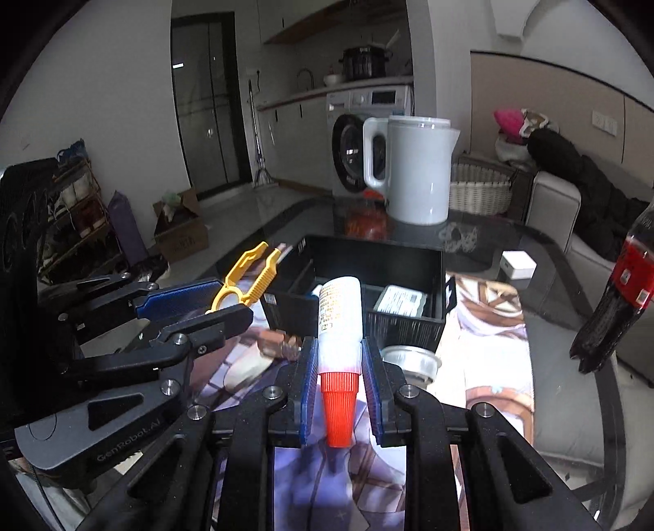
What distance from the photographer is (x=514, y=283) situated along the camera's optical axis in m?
0.324

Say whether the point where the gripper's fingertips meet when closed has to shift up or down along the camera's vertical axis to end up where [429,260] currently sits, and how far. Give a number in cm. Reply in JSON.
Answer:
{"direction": "up", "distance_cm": 6.3}

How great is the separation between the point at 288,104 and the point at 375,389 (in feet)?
7.466

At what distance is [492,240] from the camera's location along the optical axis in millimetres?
432

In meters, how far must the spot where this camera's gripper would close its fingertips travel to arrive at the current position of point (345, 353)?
0.017

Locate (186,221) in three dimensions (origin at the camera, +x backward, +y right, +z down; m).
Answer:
(-1.274, -0.912, -0.370)

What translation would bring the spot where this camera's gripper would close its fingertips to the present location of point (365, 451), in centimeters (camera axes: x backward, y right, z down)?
(-4.1, 2.1, 10.1)

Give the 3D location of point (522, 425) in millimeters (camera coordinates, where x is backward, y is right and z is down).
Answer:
(-159, 174, 134)

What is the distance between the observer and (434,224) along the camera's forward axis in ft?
1.629

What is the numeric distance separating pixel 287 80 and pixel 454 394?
2.998 metres

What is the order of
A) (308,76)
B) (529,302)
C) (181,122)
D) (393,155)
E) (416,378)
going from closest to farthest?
(416,378) < (529,302) < (393,155) < (181,122) < (308,76)

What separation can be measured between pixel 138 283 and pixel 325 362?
12.2cm

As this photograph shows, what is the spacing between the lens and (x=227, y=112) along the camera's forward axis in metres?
1.888

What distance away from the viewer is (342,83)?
4.000ft

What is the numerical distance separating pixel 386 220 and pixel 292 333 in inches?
14.03

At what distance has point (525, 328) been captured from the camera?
250 mm

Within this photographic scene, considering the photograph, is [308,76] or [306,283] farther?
[308,76]

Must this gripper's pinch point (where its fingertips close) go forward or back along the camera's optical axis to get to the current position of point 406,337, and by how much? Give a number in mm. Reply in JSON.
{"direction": "forward", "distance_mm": 77}

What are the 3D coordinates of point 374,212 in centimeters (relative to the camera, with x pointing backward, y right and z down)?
(-55.9, 8.2, -16.3)

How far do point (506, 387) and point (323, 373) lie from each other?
8.12 inches

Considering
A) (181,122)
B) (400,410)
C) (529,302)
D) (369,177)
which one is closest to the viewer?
(400,410)

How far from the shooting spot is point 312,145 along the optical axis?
1.767 m

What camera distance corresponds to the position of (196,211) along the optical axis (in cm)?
140.0

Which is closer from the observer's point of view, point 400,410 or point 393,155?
point 400,410

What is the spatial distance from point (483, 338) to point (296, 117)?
6.924 feet

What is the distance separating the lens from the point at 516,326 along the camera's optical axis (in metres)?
0.255

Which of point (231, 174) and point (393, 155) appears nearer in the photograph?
point (393, 155)
